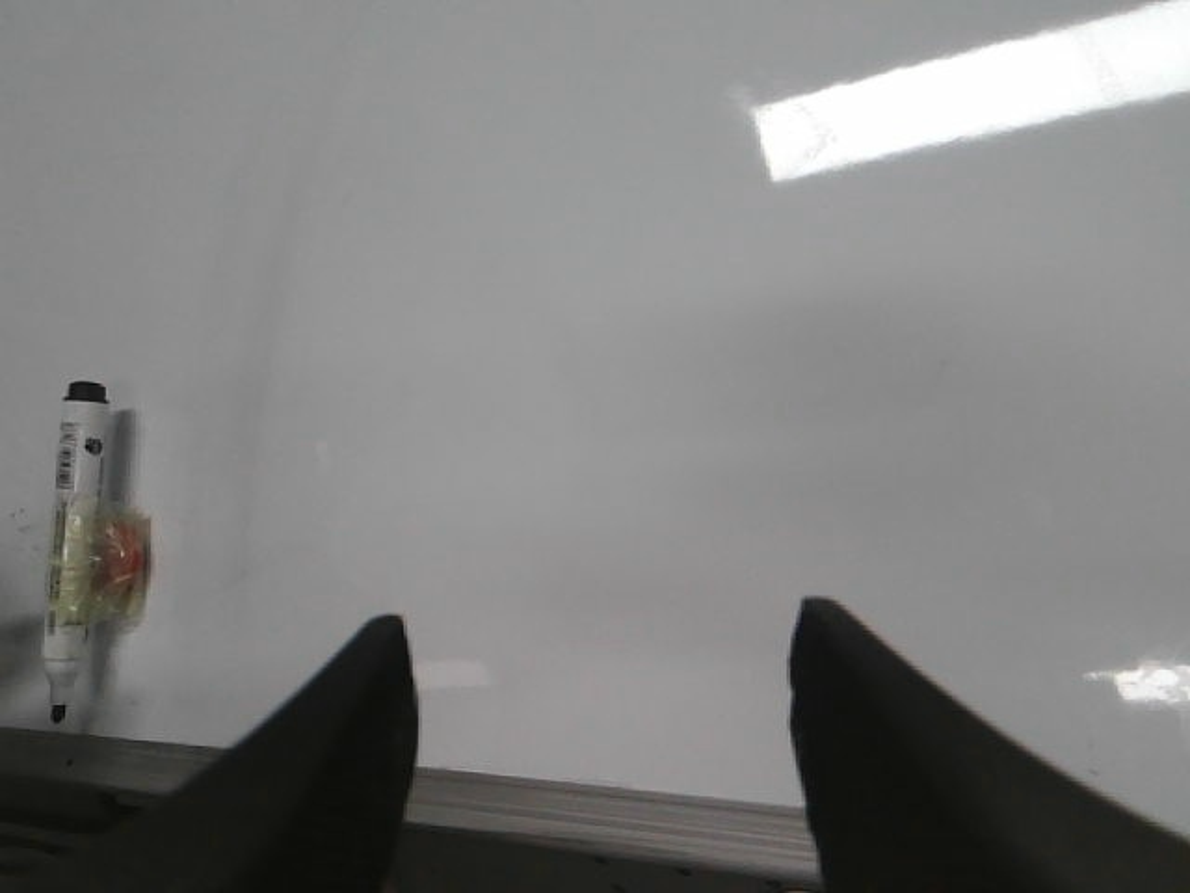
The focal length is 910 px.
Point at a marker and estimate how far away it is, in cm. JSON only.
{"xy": [84, 408], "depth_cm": 27.9}
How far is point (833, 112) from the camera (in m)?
0.288
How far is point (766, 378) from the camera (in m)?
0.288
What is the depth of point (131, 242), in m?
0.389
